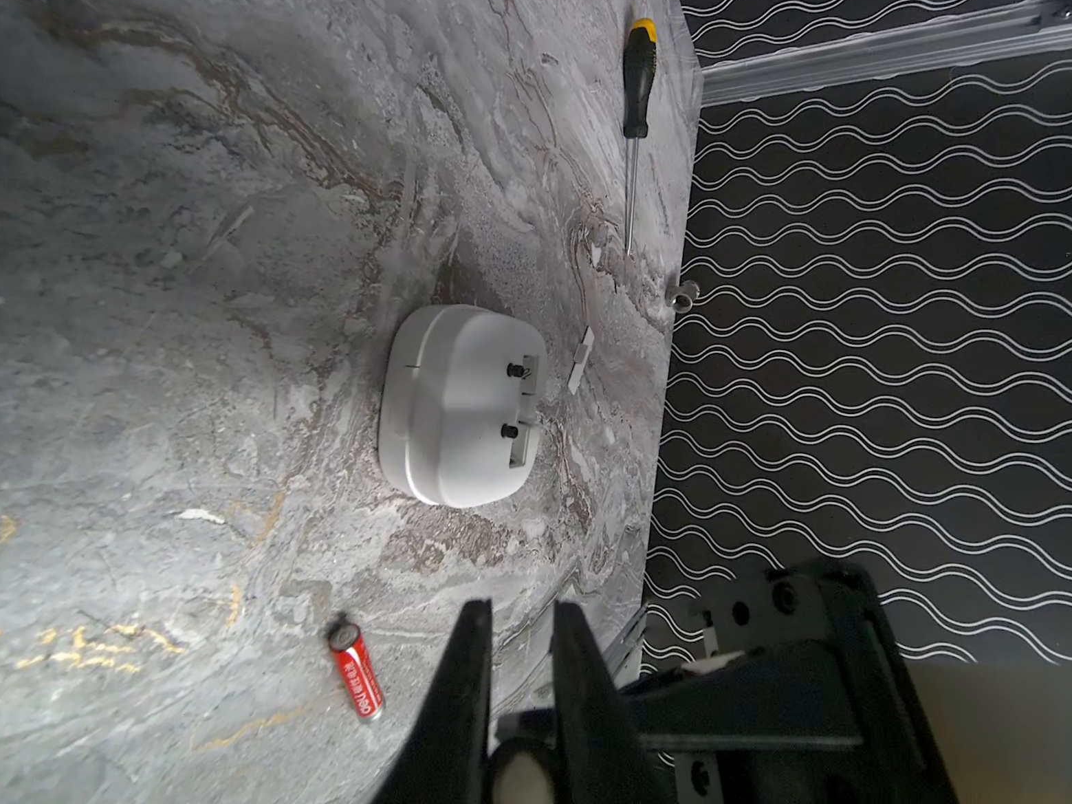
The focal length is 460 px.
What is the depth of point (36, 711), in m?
0.125
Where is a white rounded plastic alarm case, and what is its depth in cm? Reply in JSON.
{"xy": [460, 406], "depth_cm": 20.2}
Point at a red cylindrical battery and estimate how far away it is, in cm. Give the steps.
Location: (356, 675)
Edges: (337, 617), (372, 718)
Size in the image = √((372 − 337)² + (718 − 617)²) = 107 px
Actual size ≈ 5.2 cm
Distance = focal length × actual size ÷ size in the image = 460 × 5.2 ÷ 107 = 22.4 cm
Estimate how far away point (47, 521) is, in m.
0.122
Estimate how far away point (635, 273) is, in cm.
49.0
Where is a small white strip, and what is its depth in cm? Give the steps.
Location: (580, 357)
Edges: (569, 391), (591, 328)
Size in the image = √((591 − 569)² + (391 − 328)²) = 67 px
Actual size ≈ 5.9 cm
Distance = focal length × actual size ÷ size in the image = 460 × 5.9 ÷ 67 = 40.5 cm
